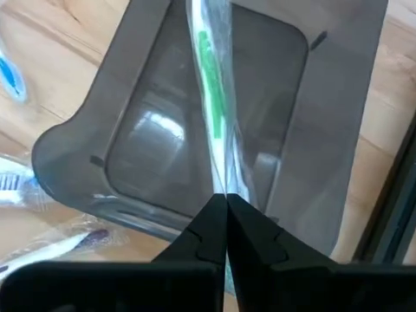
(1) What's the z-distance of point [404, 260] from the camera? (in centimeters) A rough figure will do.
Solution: 21 centimeters.
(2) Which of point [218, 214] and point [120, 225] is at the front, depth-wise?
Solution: Point [218, 214].
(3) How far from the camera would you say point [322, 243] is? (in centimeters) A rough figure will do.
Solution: 20 centimeters.
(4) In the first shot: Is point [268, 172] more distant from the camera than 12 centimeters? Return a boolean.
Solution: True
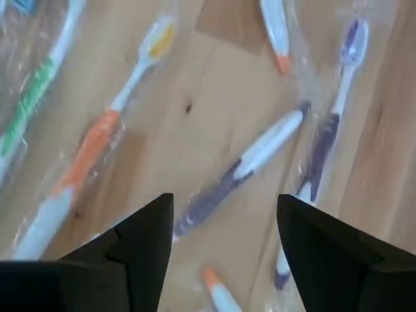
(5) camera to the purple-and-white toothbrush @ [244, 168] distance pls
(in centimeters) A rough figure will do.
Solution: 18 centimeters.
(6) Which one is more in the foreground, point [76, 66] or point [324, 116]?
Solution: Point [76, 66].
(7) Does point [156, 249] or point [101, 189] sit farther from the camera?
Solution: Point [101, 189].
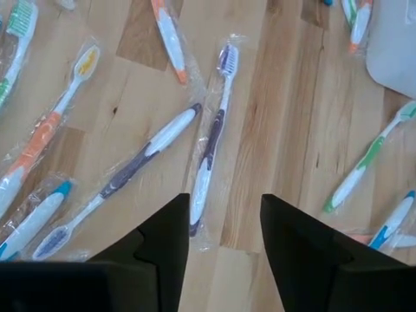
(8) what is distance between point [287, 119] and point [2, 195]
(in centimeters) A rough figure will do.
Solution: 27 centimeters.
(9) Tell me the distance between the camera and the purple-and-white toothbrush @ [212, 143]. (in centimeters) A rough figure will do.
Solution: 27 centimeters.
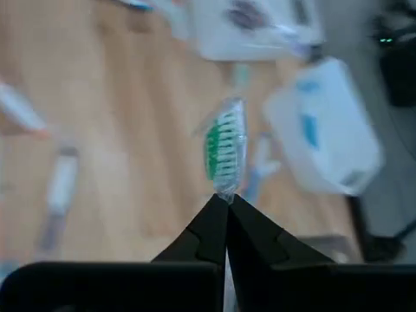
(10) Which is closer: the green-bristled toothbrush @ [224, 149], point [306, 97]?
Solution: The green-bristled toothbrush @ [224, 149].
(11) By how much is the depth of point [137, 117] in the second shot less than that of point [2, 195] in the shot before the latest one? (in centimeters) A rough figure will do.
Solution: 3 centimeters.
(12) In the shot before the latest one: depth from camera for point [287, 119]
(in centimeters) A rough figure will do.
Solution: 30 centimeters.
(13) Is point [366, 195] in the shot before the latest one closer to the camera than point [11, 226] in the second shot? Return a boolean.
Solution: False
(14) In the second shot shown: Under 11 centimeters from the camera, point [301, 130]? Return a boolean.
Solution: False
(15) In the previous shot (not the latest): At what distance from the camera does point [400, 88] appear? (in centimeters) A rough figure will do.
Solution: 34 centimeters.
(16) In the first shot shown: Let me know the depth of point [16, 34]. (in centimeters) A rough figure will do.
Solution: 21 centimeters.
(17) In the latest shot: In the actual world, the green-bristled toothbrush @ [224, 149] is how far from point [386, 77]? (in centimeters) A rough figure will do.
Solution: 300 centimeters.
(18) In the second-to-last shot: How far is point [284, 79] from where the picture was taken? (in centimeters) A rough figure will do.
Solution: 30 centimeters.
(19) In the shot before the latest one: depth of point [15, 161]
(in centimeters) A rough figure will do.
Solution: 21 centimeters.
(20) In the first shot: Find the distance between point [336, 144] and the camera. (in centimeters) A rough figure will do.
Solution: 22 centimeters.
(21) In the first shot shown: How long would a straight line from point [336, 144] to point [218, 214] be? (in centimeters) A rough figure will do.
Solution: 17 centimeters.
